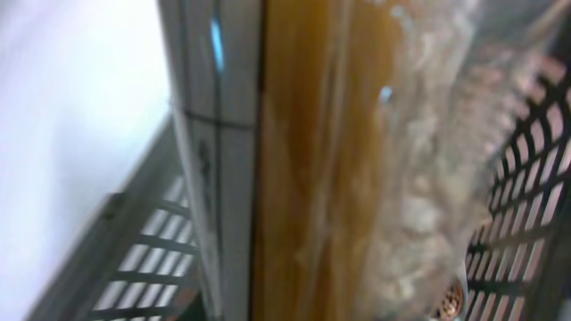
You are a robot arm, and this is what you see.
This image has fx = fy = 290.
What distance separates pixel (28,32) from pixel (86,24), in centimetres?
4.3cm
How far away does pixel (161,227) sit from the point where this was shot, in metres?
0.280m
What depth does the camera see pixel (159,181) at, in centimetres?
26.2cm
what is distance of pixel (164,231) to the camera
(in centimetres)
28.4cm
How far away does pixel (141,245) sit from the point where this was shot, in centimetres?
26.9cm
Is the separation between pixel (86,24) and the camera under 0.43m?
yes
